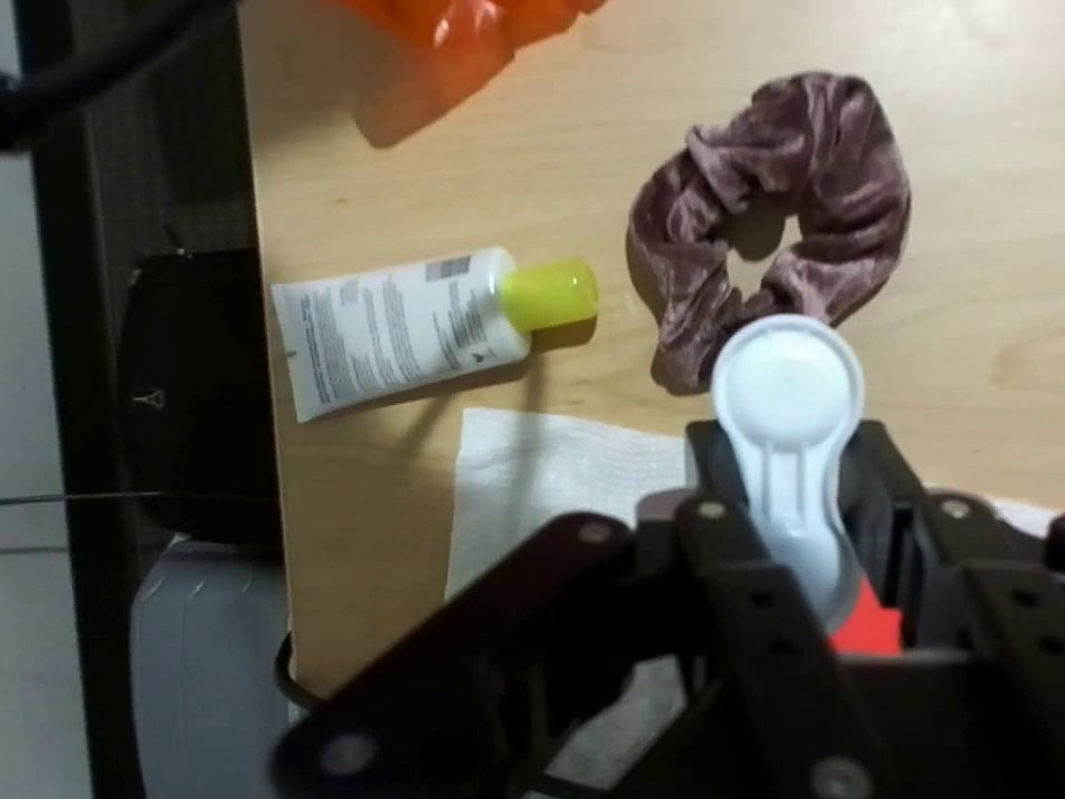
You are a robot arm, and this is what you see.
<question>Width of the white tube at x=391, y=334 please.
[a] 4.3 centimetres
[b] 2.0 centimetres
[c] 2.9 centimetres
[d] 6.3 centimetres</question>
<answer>[a]</answer>
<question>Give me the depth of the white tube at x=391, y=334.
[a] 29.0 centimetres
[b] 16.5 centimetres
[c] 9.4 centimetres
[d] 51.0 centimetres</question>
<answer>[a]</answer>
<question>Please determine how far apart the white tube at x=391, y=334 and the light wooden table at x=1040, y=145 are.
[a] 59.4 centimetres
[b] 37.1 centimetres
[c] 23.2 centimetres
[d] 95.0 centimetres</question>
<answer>[c]</answer>
